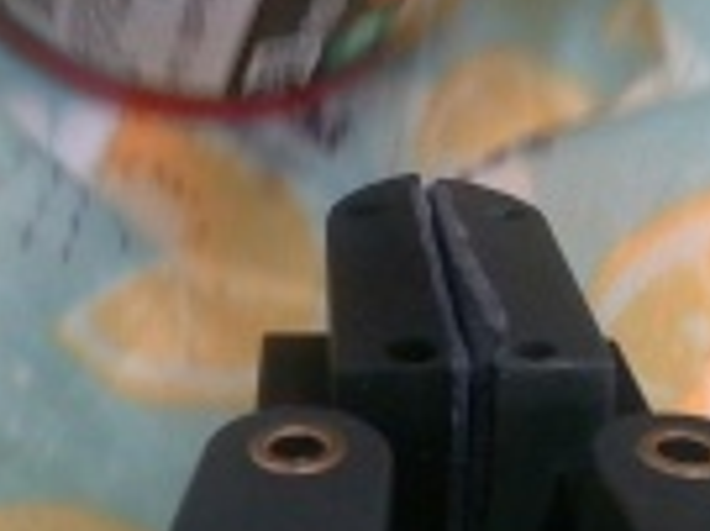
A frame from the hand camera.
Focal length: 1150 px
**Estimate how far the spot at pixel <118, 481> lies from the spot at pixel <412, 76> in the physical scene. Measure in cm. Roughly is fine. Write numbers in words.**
Seven centimetres

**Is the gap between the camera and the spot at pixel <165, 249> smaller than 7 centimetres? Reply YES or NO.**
NO

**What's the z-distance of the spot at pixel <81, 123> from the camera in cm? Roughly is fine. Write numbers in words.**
Fourteen centimetres

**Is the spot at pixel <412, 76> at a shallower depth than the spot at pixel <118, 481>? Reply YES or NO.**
NO

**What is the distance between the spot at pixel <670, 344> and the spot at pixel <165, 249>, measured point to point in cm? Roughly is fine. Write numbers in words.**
Seven centimetres

